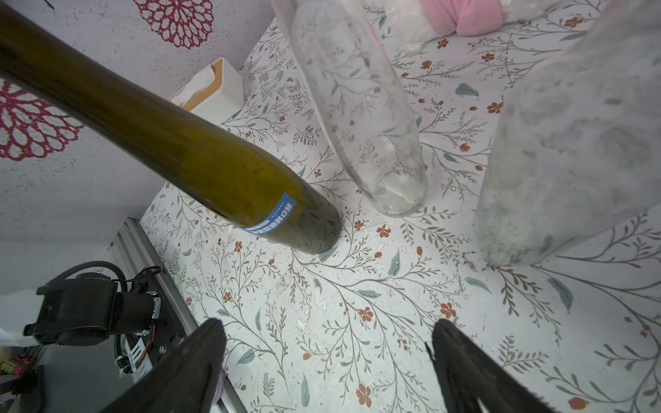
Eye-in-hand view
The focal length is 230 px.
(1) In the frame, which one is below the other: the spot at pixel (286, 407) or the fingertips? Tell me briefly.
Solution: In the frame, the spot at pixel (286, 407) is below the fingertips.
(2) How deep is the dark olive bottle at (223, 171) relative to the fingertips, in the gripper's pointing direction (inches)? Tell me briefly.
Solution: I'd say 4.1 inches.
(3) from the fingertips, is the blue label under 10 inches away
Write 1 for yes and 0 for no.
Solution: 1
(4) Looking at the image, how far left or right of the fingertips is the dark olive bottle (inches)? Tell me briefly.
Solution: About 3.2 inches to the left, I think.
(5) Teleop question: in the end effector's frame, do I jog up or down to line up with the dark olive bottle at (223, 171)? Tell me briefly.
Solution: The gripper should go up.
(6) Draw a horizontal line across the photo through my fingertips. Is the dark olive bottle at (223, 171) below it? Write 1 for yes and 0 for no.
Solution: 0.
